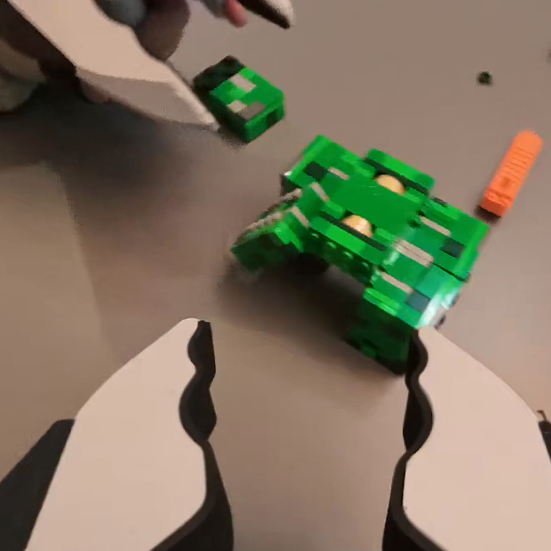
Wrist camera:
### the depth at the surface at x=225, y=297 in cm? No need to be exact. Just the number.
25

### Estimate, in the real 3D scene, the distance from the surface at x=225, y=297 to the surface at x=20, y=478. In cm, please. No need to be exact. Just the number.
18

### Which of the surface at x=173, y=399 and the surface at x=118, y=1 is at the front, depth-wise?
surface at x=173, y=399

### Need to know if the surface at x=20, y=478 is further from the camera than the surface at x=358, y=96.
nope

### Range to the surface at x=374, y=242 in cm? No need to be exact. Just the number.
19

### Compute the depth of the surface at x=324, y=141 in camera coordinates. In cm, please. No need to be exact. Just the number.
24

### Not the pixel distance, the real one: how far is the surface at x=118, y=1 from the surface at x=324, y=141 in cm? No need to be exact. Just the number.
11

